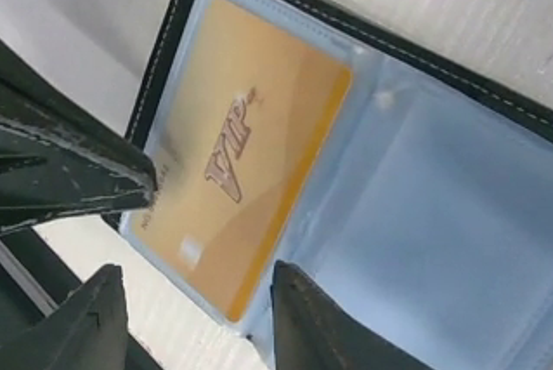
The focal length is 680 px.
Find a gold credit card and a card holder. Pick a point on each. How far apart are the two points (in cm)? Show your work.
Gold credit card: pixel (260, 94), depth ≈ 19.5 cm
Card holder: pixel (510, 245), depth ≈ 16.0 cm
Gap across the image ≈ 7.0 cm
Depth gap = 19.5 - 16.0 = 3.5 cm
Straight-line distance = sqrt(gap across the image^2 + depth gap^2) = sqrt(7.0^2 + 3.5^2) = 7.8 cm
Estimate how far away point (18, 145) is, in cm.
18.2
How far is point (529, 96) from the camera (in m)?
0.160
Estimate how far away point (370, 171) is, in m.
0.180
